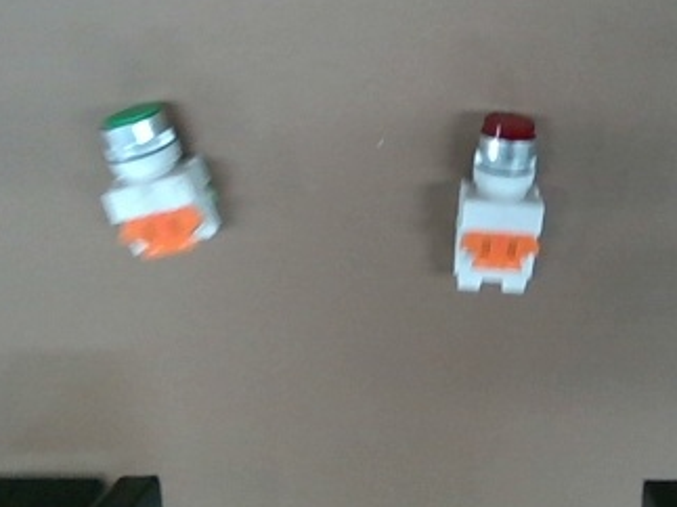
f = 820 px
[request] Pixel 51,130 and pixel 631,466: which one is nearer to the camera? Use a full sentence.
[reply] Pixel 51,130 and pixel 631,466 differ in depth, and the closer of them is pixel 51,130.
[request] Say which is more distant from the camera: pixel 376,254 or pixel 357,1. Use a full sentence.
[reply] In this photo, of pixel 376,254 and pixel 357,1, the more distant one is pixel 376,254.
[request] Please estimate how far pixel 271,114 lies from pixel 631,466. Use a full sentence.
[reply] A string stretched from pixel 271,114 to pixel 631,466 would measure 11.2 inches.
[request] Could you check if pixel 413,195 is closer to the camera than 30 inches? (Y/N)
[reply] Y
